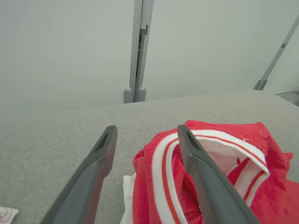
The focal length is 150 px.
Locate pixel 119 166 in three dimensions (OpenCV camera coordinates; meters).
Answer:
(-0.045, 0.082, 0.225)

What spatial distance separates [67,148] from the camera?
0.24 m

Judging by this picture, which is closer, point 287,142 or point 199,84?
point 287,142

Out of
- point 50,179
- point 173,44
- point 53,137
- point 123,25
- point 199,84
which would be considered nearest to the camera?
point 50,179

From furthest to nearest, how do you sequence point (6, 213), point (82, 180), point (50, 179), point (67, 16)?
point (67, 16), point (50, 179), point (6, 213), point (82, 180)

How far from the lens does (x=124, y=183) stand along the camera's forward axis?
0.20 meters

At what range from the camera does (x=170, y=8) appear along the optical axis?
575mm

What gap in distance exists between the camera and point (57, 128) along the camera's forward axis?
11.32 inches

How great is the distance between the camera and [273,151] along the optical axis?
178 mm

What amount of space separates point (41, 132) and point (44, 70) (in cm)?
35.6

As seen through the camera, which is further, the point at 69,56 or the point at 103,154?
the point at 69,56

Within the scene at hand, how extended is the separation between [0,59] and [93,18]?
0.32 meters

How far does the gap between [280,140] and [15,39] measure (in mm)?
759

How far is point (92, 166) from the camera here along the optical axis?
6.9 centimetres

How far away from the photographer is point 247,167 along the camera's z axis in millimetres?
156

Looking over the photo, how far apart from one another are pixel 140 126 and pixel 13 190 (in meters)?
0.21

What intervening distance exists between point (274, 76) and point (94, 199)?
149.2 cm

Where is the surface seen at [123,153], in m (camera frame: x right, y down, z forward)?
(-0.042, 0.068, 0.245)

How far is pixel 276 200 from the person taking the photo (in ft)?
0.53

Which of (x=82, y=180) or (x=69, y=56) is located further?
(x=69, y=56)

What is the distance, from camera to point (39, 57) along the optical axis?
0.50 meters

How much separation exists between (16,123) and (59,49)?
1.056 ft

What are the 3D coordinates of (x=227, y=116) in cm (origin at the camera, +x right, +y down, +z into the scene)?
(19.5, 1.1, 37.9)
